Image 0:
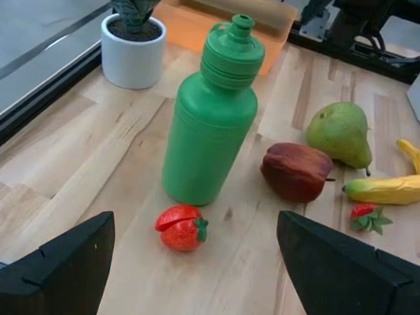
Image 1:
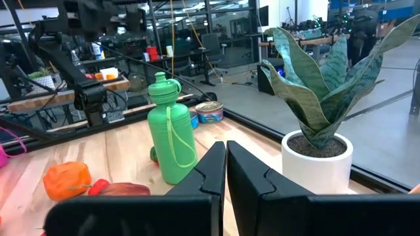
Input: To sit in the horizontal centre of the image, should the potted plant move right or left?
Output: Left
